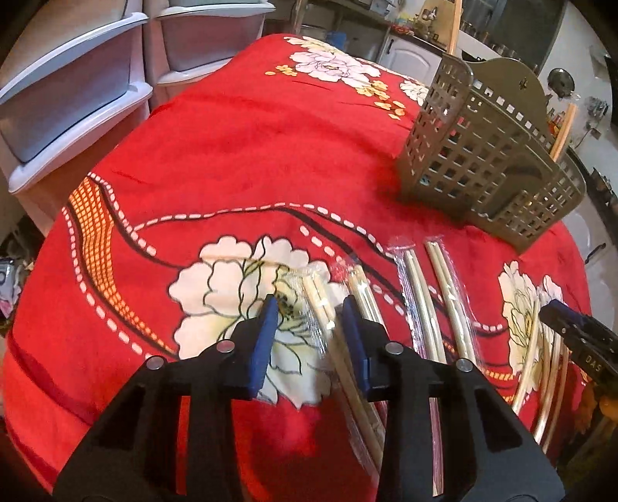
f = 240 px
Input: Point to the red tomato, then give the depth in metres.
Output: No red tomato in view, so I can't say.
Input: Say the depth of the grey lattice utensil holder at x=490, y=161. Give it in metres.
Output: 0.131 m
